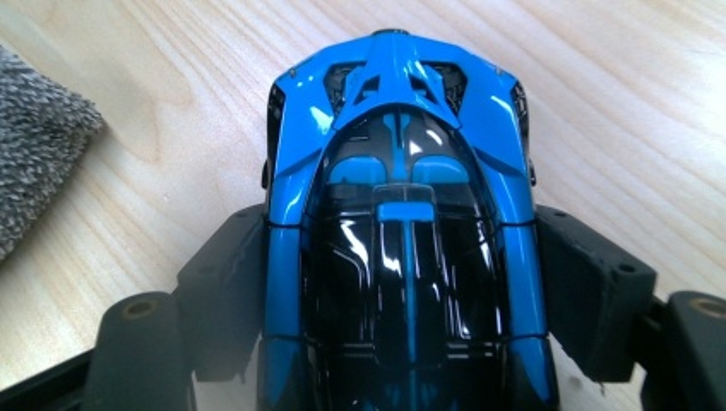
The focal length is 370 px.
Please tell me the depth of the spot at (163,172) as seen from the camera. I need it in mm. ~122 mm.
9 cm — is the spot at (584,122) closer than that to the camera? No.
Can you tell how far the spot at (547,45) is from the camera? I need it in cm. ~13.0 cm.
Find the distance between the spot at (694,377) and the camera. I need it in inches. ~1.9 in.
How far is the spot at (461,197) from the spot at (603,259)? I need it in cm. ~2.8 cm.
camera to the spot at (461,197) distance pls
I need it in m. ~0.078 m.
